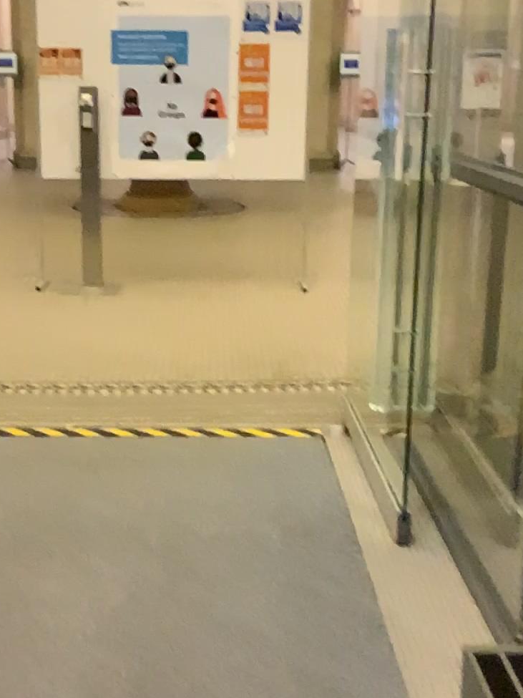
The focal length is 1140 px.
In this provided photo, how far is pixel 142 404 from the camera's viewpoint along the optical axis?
4.91 m

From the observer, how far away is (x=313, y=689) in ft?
8.77

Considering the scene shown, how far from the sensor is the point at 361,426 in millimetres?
4683

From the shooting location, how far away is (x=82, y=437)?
4552 mm

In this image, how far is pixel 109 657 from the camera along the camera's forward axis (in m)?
2.79

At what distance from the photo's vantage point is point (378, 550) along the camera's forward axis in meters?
3.50

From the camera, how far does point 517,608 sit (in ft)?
9.02

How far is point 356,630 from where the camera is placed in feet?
9.74

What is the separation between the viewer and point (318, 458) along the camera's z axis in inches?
173
